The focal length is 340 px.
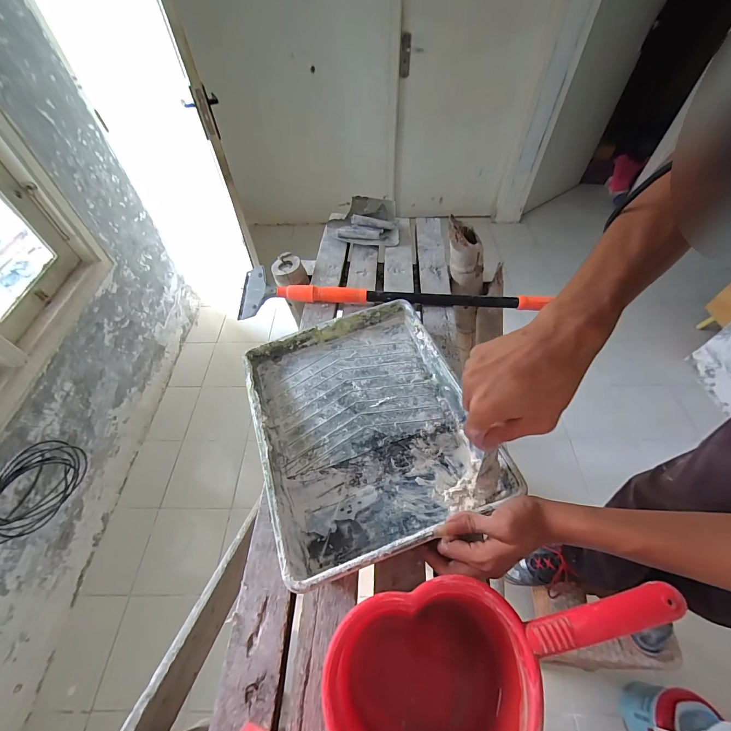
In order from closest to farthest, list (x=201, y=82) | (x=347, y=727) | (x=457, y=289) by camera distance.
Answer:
(x=347, y=727), (x=457, y=289), (x=201, y=82)

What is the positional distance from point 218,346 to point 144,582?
3.734 feet

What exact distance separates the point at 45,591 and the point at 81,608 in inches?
5.94

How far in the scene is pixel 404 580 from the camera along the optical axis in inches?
15.64

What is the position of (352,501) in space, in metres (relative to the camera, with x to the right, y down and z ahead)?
(-0.018, 0.178, 0.444)

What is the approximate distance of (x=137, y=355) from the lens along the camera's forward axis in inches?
62.80

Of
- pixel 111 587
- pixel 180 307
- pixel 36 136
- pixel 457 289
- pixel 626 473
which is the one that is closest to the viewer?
pixel 457 289

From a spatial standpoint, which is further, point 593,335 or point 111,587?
point 111,587

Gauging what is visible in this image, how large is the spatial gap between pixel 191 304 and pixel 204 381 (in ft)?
1.778

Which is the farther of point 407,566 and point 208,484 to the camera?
point 208,484

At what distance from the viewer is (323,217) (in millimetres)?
2653

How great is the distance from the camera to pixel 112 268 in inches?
56.94

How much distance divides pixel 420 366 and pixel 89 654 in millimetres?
1545

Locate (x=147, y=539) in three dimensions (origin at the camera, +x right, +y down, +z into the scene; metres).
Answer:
(-0.872, 0.695, 1.356)

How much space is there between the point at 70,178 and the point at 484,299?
1.549 metres

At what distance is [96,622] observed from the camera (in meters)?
1.200

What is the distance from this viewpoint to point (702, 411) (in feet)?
5.213

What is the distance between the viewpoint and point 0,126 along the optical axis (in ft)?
3.441

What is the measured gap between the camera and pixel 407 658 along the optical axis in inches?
14.71

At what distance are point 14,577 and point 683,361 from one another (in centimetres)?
290.0

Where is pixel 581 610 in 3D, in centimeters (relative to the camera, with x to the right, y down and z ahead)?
(17.1, 19.4, 26.8)

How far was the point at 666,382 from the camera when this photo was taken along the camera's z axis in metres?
1.699

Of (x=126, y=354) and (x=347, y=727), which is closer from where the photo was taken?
(x=347, y=727)
